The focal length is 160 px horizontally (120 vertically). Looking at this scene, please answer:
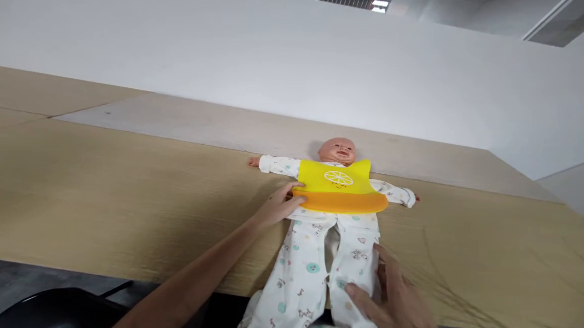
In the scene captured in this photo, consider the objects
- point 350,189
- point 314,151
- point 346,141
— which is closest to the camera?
point 350,189

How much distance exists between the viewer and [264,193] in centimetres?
41.2

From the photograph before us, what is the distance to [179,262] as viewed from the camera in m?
0.300

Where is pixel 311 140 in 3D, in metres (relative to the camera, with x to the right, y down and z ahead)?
(0.081, -0.129, 0.636)

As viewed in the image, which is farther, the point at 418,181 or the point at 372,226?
the point at 418,181

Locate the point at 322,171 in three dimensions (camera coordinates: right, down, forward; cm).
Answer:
(7.8, 2.5, 39.9)

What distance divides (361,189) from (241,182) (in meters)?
0.311

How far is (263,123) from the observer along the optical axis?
2.251ft

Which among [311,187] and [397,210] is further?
[397,210]

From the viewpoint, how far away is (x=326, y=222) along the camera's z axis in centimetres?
29.9

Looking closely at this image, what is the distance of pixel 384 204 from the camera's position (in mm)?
330

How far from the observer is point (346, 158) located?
0.429 meters

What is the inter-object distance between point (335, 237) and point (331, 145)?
0.302 meters

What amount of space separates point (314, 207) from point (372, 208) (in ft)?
0.397

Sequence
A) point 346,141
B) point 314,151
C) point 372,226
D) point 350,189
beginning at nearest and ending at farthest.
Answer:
1. point 372,226
2. point 350,189
3. point 346,141
4. point 314,151

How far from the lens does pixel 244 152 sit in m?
0.523

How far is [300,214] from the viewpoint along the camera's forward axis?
315mm

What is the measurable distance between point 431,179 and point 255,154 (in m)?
0.609

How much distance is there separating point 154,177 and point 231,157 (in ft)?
0.605

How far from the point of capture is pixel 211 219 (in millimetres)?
359

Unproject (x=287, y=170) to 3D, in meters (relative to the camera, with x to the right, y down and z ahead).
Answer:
(-0.013, 0.025, 0.445)

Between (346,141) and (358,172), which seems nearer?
(358,172)

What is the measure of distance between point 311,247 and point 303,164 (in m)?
0.245
